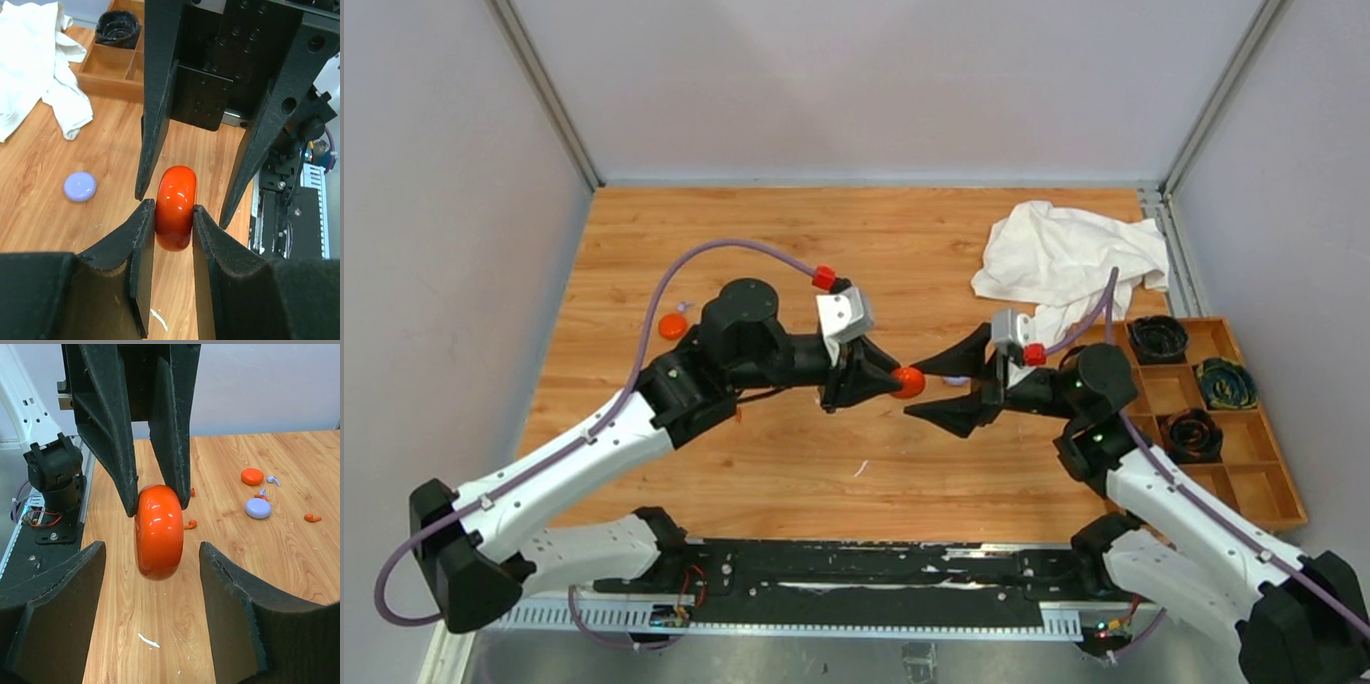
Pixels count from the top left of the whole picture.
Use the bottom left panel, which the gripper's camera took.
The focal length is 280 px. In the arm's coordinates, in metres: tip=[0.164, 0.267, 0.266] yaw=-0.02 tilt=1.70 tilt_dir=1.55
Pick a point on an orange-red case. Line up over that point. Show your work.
Orange-red case: pixel (159, 529)
Where the gripper would land: (151, 548)
Gap right in the image: about 0.004 m
Gap up in the image: about -0.014 m (measured parallel to the ground, though from here the point appears above the landing spot)
Image right, in the arm's axes = (cos(yaw), sin(yaw)) = (cos(-0.02), sin(-0.02)) = (1.000, -0.020)
Image up, in the arm's axes = (-sin(yaw), cos(yaw)) = (0.020, 1.000)
Move = gap right * image right + gap up * image up = 0.004 * (1.000, -0.020) + (-0.014) * (0.020, 1.000) = (0.004, -0.014) m
Target = tip + move = (0.164, 0.267) + (0.004, -0.014) = (0.168, 0.253) m
Length of the move = sqrt(0.004^2 + (-0.014)^2) = 0.015 m
Lined up before the move (within 0.02 m)? 0.015 < 0.02, so yes
